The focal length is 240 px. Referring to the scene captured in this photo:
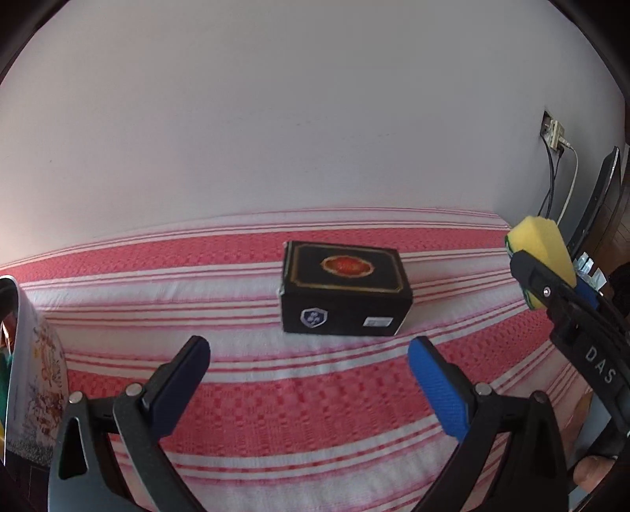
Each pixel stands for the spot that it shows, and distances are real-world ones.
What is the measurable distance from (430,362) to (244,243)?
0.708 ft

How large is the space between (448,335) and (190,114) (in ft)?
1.08

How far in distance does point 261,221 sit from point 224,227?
0.148ft

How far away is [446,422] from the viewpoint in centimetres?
6.1

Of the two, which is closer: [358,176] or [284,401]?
[284,401]

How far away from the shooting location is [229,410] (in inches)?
5.04

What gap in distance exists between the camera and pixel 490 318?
195 millimetres

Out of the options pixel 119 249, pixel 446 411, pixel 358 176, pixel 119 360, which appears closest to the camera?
pixel 446 411

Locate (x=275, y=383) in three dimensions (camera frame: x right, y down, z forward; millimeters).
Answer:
(-22, 76, 146)

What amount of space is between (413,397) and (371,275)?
0.09 meters

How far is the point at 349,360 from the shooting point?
0.16 metres

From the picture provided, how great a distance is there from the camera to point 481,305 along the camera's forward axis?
8.17 inches

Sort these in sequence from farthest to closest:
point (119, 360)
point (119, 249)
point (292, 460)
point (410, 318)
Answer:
point (119, 249)
point (410, 318)
point (119, 360)
point (292, 460)

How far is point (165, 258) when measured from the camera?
22.5 centimetres

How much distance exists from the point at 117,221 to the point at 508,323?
0.49 metres

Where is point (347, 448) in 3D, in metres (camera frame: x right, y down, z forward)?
(0.023, 0.109, 0.115)

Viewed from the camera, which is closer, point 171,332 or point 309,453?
point 309,453

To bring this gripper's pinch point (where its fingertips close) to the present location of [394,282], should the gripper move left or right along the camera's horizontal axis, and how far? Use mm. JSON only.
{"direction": "right", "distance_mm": 58}

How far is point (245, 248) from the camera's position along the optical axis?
24.6 centimetres

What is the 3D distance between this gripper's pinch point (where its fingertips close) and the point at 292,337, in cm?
4.8

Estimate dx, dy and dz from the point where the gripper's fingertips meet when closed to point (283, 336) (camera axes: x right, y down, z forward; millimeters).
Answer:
(-19, 16, 43)

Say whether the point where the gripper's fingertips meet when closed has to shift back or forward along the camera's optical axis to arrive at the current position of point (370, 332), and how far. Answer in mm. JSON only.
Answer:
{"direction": "forward", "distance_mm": 39}

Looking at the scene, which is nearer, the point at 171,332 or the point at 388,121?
the point at 171,332

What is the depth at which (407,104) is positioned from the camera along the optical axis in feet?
0.78

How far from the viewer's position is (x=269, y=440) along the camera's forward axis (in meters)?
0.12

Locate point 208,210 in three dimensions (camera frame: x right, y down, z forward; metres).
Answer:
(-0.125, -0.073, 0.278)

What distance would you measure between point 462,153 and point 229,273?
0.39m
